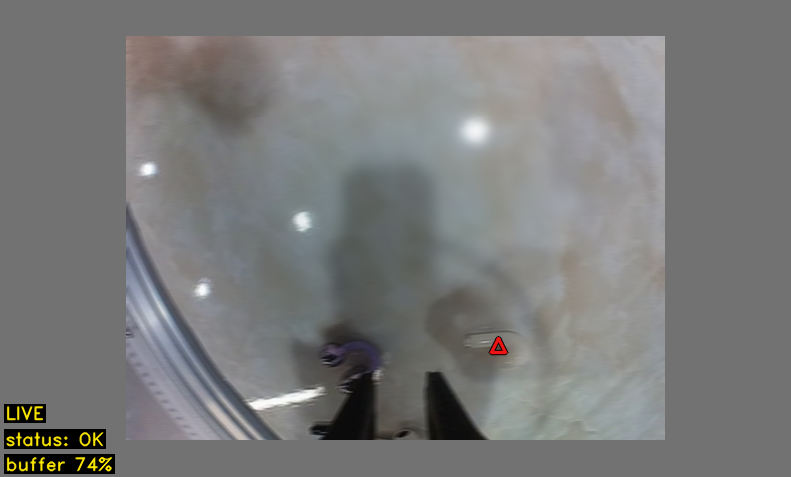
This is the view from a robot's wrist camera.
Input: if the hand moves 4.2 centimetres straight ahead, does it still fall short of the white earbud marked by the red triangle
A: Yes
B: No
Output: B
